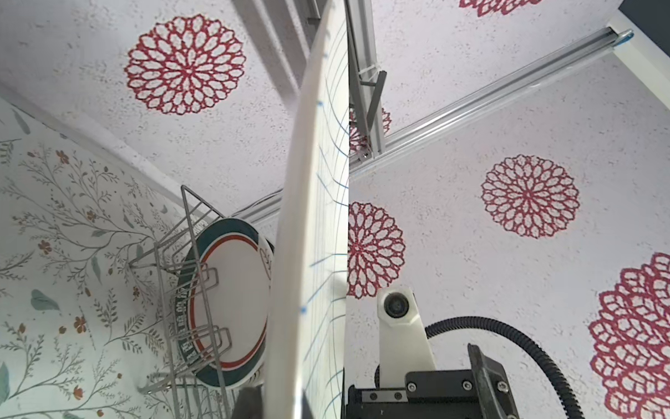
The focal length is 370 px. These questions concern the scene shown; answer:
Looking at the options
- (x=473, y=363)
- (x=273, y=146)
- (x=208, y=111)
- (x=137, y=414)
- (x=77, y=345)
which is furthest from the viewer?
(x=273, y=146)

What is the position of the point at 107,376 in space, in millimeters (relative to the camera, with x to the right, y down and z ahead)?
(-230, 158, 351)

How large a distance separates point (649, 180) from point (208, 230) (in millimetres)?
807

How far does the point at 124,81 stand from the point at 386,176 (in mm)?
600

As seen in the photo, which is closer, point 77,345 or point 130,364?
point 77,345

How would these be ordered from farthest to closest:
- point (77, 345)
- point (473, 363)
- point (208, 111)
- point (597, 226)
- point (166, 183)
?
point (597, 226), point (166, 183), point (208, 111), point (77, 345), point (473, 363)

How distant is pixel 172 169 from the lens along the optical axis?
25.31 inches

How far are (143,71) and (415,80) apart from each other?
476 mm

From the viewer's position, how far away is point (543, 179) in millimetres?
827

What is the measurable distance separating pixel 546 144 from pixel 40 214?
893mm

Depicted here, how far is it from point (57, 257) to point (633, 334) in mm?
878

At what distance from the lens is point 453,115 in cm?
86.4

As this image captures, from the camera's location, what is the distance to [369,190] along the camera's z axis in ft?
2.941

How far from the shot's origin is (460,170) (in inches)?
34.14

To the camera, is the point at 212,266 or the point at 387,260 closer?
the point at 212,266

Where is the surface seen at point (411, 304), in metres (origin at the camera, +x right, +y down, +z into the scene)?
(0.063, 0.077, 0.343)

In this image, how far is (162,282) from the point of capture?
485mm

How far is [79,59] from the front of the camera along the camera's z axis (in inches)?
15.39

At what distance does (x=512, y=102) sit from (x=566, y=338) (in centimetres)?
45.6

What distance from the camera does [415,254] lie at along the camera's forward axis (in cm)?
84.1

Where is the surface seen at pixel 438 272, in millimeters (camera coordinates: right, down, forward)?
(206, 121, 822)

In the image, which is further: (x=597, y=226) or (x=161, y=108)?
(x=597, y=226)

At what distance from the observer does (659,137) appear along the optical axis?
0.805 meters
